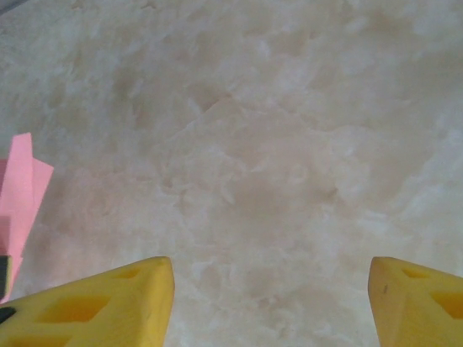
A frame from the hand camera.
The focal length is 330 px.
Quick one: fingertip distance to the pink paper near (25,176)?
30.1 centimeters

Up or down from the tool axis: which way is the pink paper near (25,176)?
down

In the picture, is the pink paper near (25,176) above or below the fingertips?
above

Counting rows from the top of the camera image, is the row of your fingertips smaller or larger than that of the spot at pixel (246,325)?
smaller

